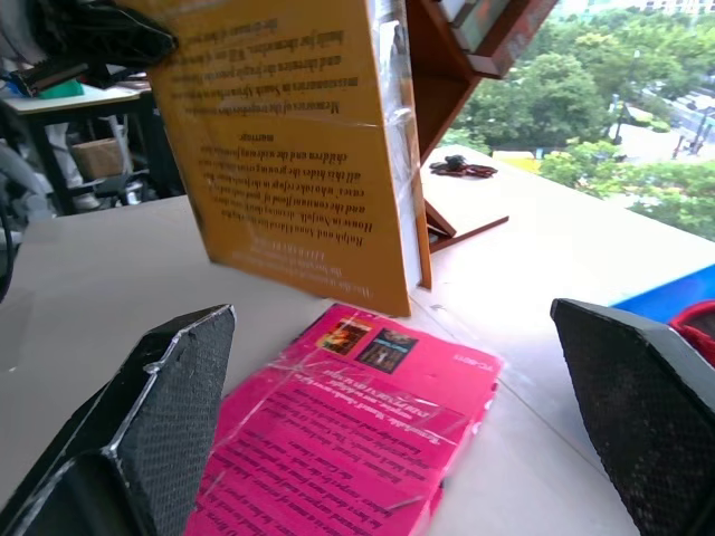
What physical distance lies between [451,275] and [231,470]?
0.307 metres

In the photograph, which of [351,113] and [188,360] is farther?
[351,113]

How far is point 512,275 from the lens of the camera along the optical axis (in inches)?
18.46

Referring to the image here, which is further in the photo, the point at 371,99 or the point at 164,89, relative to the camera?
the point at 164,89

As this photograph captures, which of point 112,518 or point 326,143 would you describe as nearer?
point 112,518

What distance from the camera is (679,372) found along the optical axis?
6.3 centimetres

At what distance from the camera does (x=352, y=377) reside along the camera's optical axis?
1.000ft

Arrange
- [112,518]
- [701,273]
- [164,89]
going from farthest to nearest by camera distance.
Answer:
[701,273] → [164,89] → [112,518]

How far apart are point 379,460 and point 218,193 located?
0.189 meters

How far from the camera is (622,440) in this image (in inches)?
2.91

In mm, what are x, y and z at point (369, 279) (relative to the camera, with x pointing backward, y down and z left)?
(-250, 7, -11)

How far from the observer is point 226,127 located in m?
0.244

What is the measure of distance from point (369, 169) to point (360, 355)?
6.42 inches

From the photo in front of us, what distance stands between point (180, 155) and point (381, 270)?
154mm

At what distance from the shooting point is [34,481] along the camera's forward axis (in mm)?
53

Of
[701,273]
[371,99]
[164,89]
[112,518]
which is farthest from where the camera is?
[701,273]

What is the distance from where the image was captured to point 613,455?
76 mm

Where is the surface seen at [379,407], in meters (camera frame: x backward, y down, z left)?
(-0.280, 0.089, -0.019)

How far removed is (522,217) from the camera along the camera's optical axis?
0.598 meters

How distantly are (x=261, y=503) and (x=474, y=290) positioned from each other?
0.296 m

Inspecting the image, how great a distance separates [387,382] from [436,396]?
3.5cm

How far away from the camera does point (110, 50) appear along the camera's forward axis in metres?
0.245

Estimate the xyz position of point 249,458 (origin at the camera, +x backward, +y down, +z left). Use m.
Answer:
(-0.254, 0.112, 0.059)
